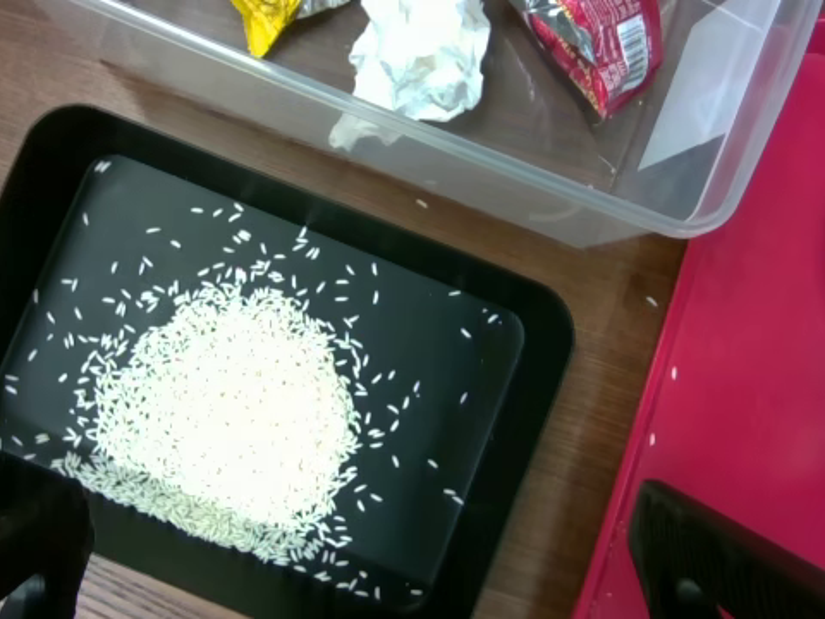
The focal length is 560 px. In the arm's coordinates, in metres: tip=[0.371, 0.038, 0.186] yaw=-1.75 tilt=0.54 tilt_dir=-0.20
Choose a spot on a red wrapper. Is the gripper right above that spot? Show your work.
Red wrapper: pixel (598, 35)
Where the gripper would land: (357, 409)
Gap right in the picture ≈ 0.108 m
Gap up in the picture ≈ 0.173 m
Picture right, in the arm's axes = (cos(yaw), sin(yaw)) = (cos(-1.75), sin(-1.75)) = (-0.178, -0.984)
Picture up, in the arm's axes = (-sin(yaw), cos(yaw)) = (0.984, -0.178)
Move = gap right * picture right + gap up * picture up = 0.108 * (-0.178, -0.984) + 0.173 * (0.984, -0.178) = (0.151, -0.137) m
Target = tip + move = (0.371, 0.038) + (0.151, -0.137) = (0.522, -0.099) m
Distance to move = sqrt(0.151^2 + (-0.137)^2) = 0.204 m
Lined up (within 0.02 m)? 0.204 >= 0.02, so no
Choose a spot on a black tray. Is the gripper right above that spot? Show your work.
Black tray: pixel (423, 544)
Where the gripper would land: (357, 409)
Gap right in the picture ≈ 0.035 m
Gap up in the picture ≈ -0.069 m
Picture right, in the arm's axes = (cos(yaw), sin(yaw)) = (cos(-1.75), sin(-1.75)) = (-0.178, -0.984)
Picture up, in the arm's axes = (-sin(yaw), cos(yaw)) = (0.984, -0.178)
Move = gap right * picture right + gap up * picture up = 0.035 * (-0.178, -0.984) + (-0.069) * (0.984, -0.178) = (-0.074, -0.022) m
Target = tip + move = (0.371, 0.038) + (-0.074, -0.022) = (0.297, 0.016) m
Distance to move = sqrt((-0.074)^2 + (-0.022)^2) = 0.077 m
Lined up (within 0.02 m)? 0.077 >= 0.02, so no
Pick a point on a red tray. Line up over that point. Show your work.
Red tray: pixel (774, 429)
Where the gripper would land: (357, 409)
Gap right in the picture ≈ 0.220 m
Gap up in the picture ≈ -0.010 m
Picture right, in the arm's axes = (cos(yaw), sin(yaw)) = (cos(-1.75), sin(-1.75)) = (-0.178, -0.984)
Picture up, in the arm's axes = (-sin(yaw), cos(yaw)) = (0.984, -0.178)
Move = gap right * picture right + gap up * picture up = 0.220 * (-0.178, -0.984) + (-0.010) * (0.984, -0.178) = (-0.049, -0.215) m
Target = tip + move = (0.371, 0.038) + (-0.049, -0.215) = (0.322, -0.177) m
Distance to move = sqrt((-0.049)^2 + (-0.215)^2) = 0.221 m
Lined up before the move (within 0.02 m)? 0.221 >= 0.02, so no
